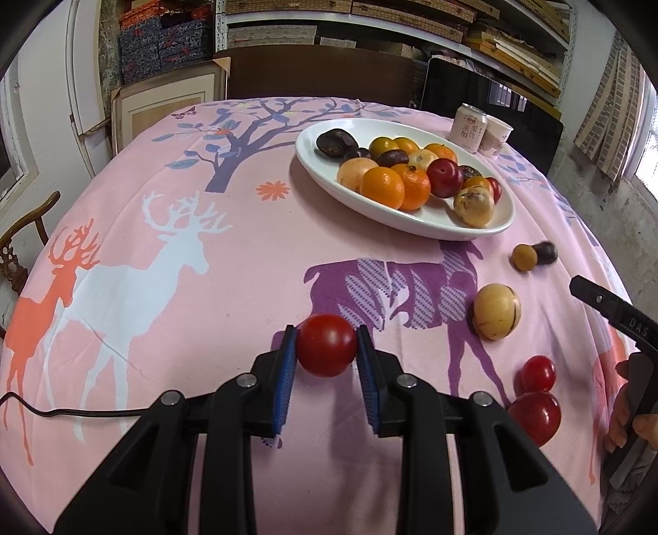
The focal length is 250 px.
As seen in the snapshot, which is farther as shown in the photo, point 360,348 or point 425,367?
point 425,367

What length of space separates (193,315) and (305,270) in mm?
83

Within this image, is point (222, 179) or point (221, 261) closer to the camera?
point (221, 261)

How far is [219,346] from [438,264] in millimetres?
175

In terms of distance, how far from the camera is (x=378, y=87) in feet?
2.944

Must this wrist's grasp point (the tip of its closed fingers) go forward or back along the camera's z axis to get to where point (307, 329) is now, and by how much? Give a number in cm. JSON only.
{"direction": "back", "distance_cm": 2.0}

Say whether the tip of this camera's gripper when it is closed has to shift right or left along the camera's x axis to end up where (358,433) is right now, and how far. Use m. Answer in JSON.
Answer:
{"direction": "right", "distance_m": 0.018}

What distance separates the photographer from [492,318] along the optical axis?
0.140m

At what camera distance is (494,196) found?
0.235 m

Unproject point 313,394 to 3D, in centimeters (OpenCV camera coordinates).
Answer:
(-0.6, 6.7, 12.6)

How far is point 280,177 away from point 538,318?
29.4 cm

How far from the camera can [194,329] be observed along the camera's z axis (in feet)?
0.457

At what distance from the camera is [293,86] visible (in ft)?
2.874

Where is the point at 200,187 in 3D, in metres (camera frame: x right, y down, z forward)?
(-0.130, -0.088, 0.233)

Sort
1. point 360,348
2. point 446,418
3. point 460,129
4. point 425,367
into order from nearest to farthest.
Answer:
point 446,418 → point 360,348 → point 425,367 → point 460,129

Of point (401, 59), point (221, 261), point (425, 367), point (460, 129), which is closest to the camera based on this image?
point (425, 367)

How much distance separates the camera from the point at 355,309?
0.163 m

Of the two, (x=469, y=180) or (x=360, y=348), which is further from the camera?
(x=469, y=180)

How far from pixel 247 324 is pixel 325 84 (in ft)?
3.673

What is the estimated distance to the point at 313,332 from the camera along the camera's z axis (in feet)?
0.355

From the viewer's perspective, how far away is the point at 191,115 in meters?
0.401

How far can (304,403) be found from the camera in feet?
0.400

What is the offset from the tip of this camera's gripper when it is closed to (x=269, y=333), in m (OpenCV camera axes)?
(-0.033, 0.003, 0.016)

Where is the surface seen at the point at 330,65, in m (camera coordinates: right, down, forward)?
(0.024, -0.881, 0.821)

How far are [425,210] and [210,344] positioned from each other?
0.704ft

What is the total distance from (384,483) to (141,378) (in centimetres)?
14.8

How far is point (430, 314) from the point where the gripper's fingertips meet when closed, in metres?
0.082
